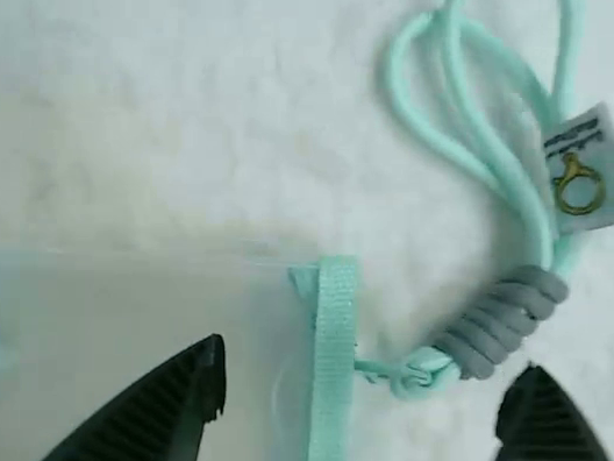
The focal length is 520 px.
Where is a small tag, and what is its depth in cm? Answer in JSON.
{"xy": [580, 146], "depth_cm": 13.6}
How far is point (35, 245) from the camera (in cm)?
16.7
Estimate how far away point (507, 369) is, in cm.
15.5
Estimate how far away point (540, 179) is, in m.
0.155
